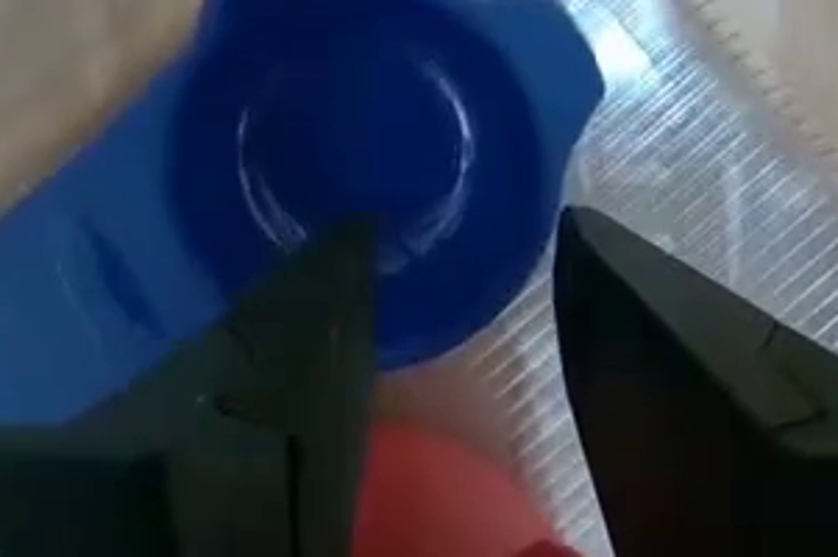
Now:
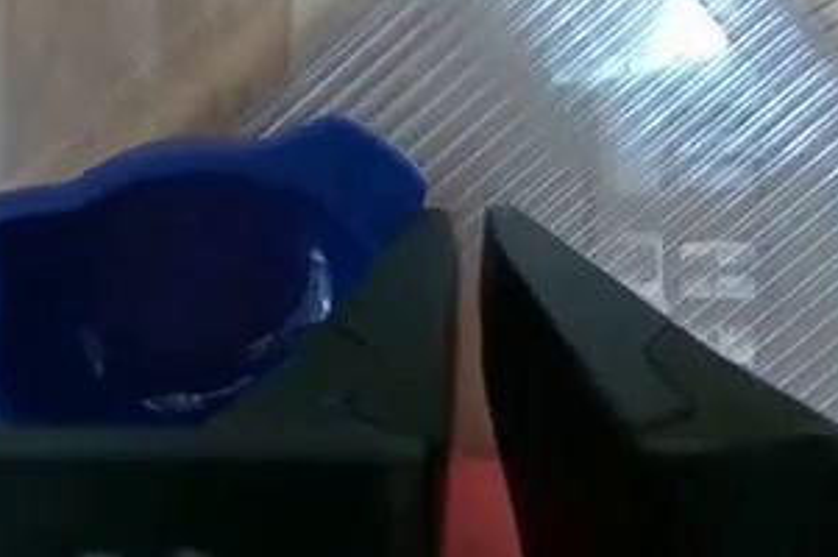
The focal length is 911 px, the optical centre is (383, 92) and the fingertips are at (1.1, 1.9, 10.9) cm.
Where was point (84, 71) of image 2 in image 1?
[33, 76]
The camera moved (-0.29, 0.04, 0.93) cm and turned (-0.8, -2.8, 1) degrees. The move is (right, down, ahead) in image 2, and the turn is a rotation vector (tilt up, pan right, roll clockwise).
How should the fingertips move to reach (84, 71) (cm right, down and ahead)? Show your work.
Match in image 1: (33, 76)
Lens distortion: small
With the camera's turn undone = (33, 76) rotated by (0.8, 2.8, -1) degrees = (83, 69)
Shift in y = 69 - 71 = -2 px, too small to triangulate
Depth by eye: about 13.7 cm
Right of the camera = (x - centre x) * depth / focal length = (84 - 383) * 13.7 / 911 = -4.5 cm
Down from the camera = (y - centre y) * depth / focal length = (71 - 92) * 13.7 / 911 = -0.3 cm
From the fingertips = (right, down, depth) - fingertips = (-4.5, -0.3, 13.7) - (1.1, 1.9, 10.9) = (-5.6, -2.2, 2.8) cm
Between the fingers? no
